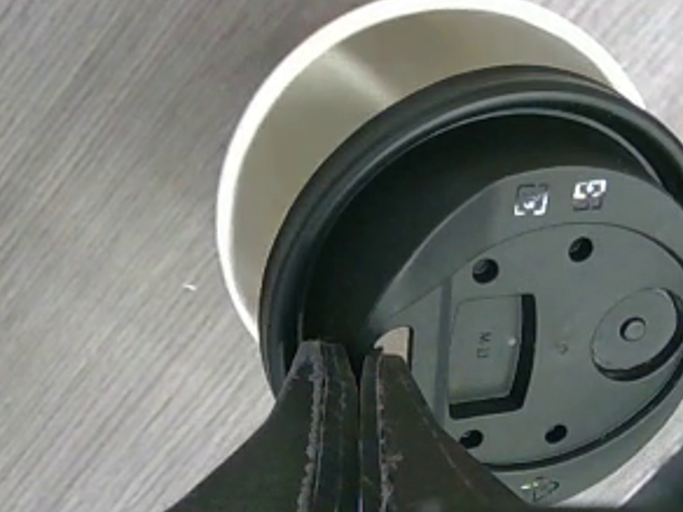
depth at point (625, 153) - 0.151 metres
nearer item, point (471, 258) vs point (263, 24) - point (471, 258)
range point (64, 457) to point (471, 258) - 0.193 metres
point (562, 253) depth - 0.148 metres
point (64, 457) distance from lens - 0.292 metres
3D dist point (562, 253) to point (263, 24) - 0.132 metres
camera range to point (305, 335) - 0.157 metres
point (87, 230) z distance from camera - 0.265 metres
